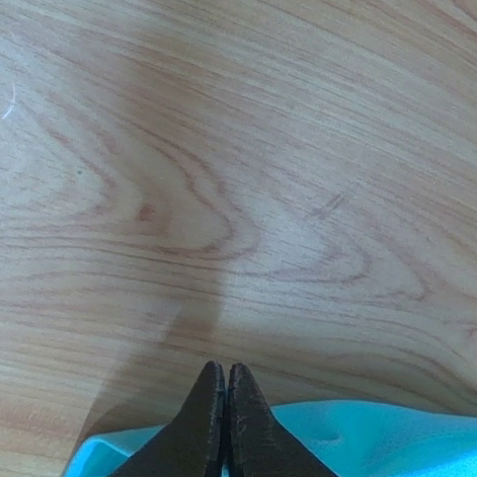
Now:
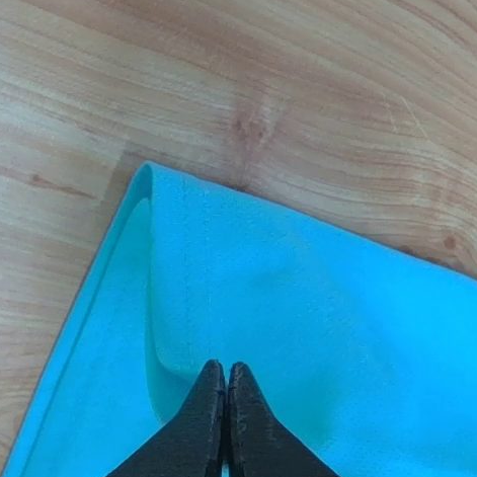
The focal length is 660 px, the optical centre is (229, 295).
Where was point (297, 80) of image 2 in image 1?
hidden
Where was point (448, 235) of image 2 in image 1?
out of view
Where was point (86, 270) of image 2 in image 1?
out of view
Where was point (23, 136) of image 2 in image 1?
out of view
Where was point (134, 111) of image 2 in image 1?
out of view
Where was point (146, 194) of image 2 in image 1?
out of view
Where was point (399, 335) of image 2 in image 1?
out of view
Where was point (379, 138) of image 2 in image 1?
out of view
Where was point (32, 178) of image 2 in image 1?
out of view
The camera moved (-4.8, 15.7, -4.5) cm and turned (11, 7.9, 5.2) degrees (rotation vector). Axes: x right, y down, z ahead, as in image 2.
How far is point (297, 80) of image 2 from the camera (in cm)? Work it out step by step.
Match in image 1: hidden, so can't triangulate
Depth ≈ 21.9 cm
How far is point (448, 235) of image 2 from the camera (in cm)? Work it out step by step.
Match in image 1: out of view, so can't triangulate
Depth ≈ 25.2 cm
